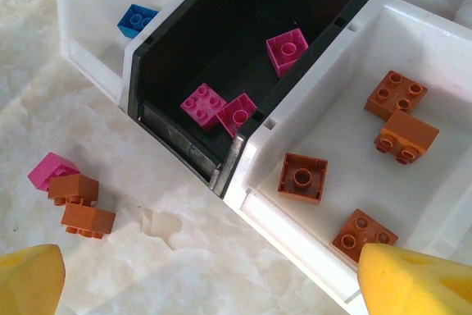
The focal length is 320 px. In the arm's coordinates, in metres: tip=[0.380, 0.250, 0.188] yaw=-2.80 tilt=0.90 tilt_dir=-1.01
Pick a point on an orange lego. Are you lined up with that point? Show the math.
Orange lego: at (301, 182)
Going straight down, the gripper lands at: (269, 273)
Error right in the image ~ 0.032 m
Error up in the image ~ 0.065 m
Image right, in the arm's axes = (cos(yaw), sin(yaw)) = (cos(-2.80), sin(-2.80)) = (-0.942, -0.335)
Image up, in the arm's axes = (-sin(yaw), cos(yaw)) = (0.335, -0.942)
Move = error right * image right + error up * image up = 0.032 * (-0.942, -0.335) + 0.065 * (0.335, -0.942) = (-0.008, -0.072) m
Target = tip + move = (0.380, 0.250) + (-0.008, -0.072) = (0.372, 0.178) m
Length of the move = sqrt((-0.008)**2 + (-0.072)**2) = 0.072 m
Lined up (within 0.02 m)? 0.072 >= 0.02, so no
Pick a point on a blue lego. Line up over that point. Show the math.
Blue lego: at (138, 16)
Going straight down, the gripper lands at: (269, 273)
Error right in the image ~ -0.118 m
Error up in the image ~ 0.256 m
Image right, in the arm's axes = (cos(yaw), sin(yaw)) = (cos(-2.80), sin(-2.80)) = (-0.942, -0.335)
Image up, in the arm's axes = (-sin(yaw), cos(yaw)) = (0.335, -0.942)
Move = error right * image right + error up * image up = -0.118 * (-0.942, -0.335) + 0.256 * (0.335, -0.942) = (0.197, -0.202) m
Target = tip + move = (0.380, 0.250) + (0.197, -0.202) = (0.577, 0.048) m
Length of the move = sqrt(0.197**2 + (-0.202)**2) = 0.282 m
Lined up to begin with (within 0.02 m)? 0.282 >= 0.02, so no
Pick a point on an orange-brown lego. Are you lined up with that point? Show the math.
Orange-brown lego: at (361, 230)
Going straight down, the gripper lands at: (269, 273)
Error right in the image ~ 0.068 m
Error up in the image ~ 0.027 m
Image right, in the arm's axes = (cos(yaw), sin(yaw)) = (cos(-2.80), sin(-2.80)) = (-0.942, -0.335)
Image up, in the arm's axes = (-sin(yaw), cos(yaw)) = (0.335, -0.942)
Move = error right * image right + error up * image up = 0.068 * (-0.942, -0.335) + 0.027 * (0.335, -0.942) = (-0.055, -0.048) m
Target = tip + move = (0.380, 0.250) + (-0.055, -0.048) = (0.325, 0.202) m
Length of the move = sqrt((-0.055)**2 + (-0.048)**2) = 0.073 m
Lined up (within 0.02 m)? 0.073 >= 0.02, so no
